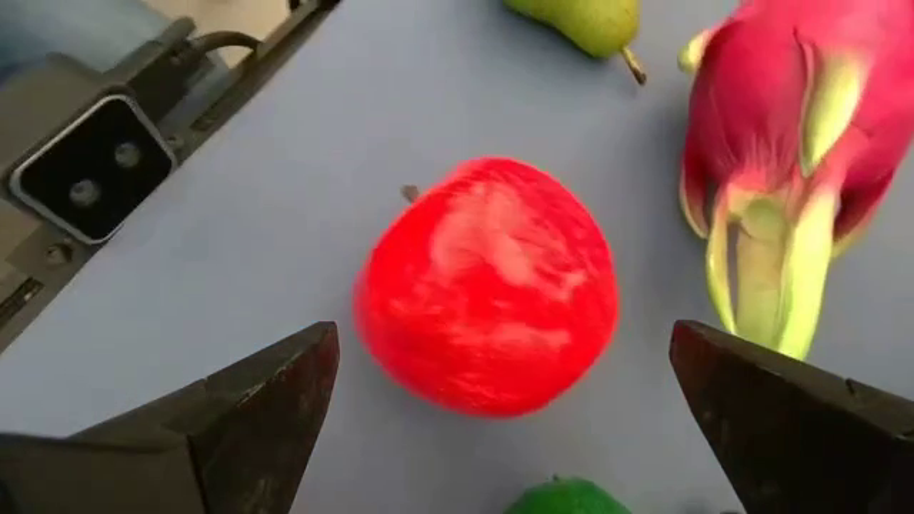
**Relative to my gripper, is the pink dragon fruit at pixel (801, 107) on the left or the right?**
right

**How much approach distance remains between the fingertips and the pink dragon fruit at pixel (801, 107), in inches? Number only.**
2.8

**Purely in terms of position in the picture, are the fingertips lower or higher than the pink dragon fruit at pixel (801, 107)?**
lower

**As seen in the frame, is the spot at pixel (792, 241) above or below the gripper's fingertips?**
above

